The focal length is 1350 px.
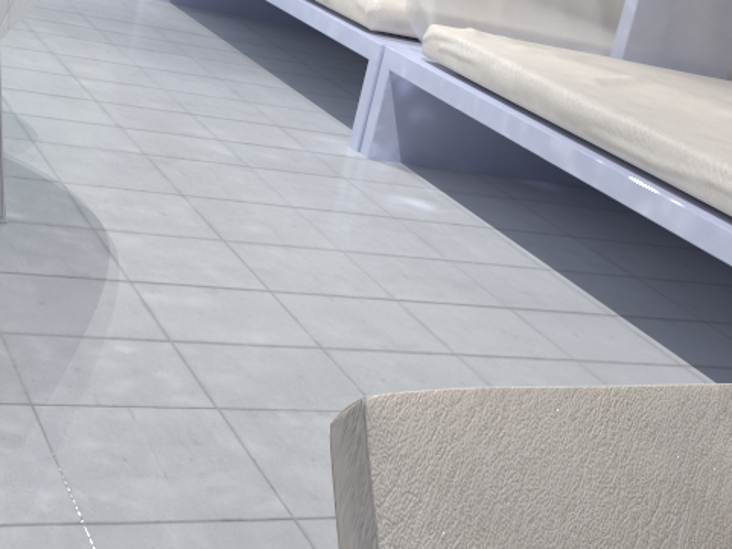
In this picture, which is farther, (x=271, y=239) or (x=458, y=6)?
(x=458, y=6)

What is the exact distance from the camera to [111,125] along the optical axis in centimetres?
328

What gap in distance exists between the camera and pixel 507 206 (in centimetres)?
345

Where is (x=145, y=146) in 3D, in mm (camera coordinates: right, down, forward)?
(-508, -297, 3157)

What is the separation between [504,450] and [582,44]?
3.13 meters

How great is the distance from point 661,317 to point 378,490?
212 cm

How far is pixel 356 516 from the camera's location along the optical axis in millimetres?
775

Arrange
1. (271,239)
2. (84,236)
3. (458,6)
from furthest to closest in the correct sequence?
(458,6) > (271,239) > (84,236)

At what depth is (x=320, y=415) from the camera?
193 cm

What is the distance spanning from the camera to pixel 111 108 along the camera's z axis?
345 cm

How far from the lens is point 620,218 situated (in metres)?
3.62

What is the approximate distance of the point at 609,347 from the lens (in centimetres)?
253

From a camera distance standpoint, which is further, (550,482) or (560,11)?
(560,11)

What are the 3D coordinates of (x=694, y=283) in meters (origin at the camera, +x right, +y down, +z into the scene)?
(0.77, 0.02, 3.14)

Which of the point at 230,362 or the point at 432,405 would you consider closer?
the point at 432,405

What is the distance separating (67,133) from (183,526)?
1.73 metres

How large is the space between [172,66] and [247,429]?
100.0 inches

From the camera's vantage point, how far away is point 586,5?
12.4 feet

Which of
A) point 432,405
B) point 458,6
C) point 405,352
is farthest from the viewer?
point 458,6

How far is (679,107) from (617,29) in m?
0.88

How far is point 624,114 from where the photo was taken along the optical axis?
2671 mm

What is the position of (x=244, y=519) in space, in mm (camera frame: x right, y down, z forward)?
(-140, 283, 1607)

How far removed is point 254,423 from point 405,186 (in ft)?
5.26
